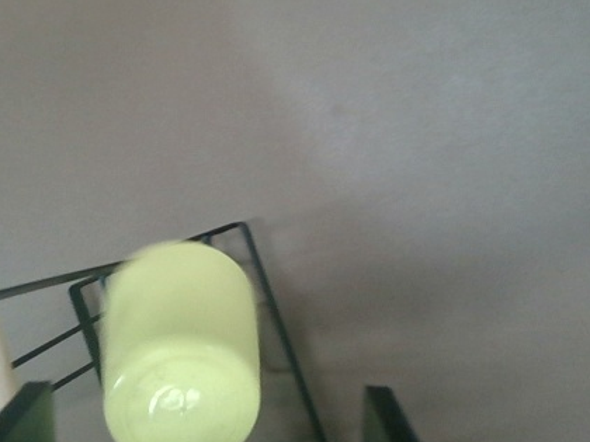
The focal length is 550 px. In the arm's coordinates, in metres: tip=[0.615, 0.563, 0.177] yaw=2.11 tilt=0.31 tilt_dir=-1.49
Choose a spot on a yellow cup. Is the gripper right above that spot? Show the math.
Yellow cup: pixel (183, 354)
Going straight down, the gripper lands at: (213, 399)
Gap right in the picture ≈ -0.006 m
Gap up in the picture ≈ 0.015 m
Picture right, in the arm's axes = (cos(yaw), sin(yaw)) = (cos(2.11), sin(2.11)) = (-0.513, 0.858)
Picture up, in the arm's axes = (-sin(yaw), cos(yaw)) = (-0.858, -0.513)
Move = gap right × picture right + gap up × picture up = -0.006 × (-0.513, 0.858) + 0.015 × (-0.858, -0.513) = (-0.010, -0.013) m
Target = tip + move = (0.615, 0.563) + (-0.010, -0.013) = (0.605, 0.550) m
Distance to move = √((-0.010)² + (-0.013)²) = 0.016 m
Lined up (within 0.02 m)? 0.016 < 0.02, so yes
